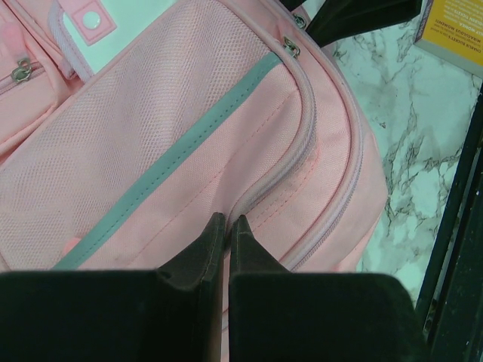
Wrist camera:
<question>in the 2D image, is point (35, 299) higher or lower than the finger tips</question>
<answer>In the 2D image, point (35, 299) appears lower than the finger tips.</answer>
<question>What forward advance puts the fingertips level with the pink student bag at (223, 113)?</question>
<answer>About 5.2 centimetres, forward only.</answer>
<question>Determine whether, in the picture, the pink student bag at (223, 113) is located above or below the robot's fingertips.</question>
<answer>The pink student bag at (223, 113) appears above the robot's fingertips in the picture.</answer>
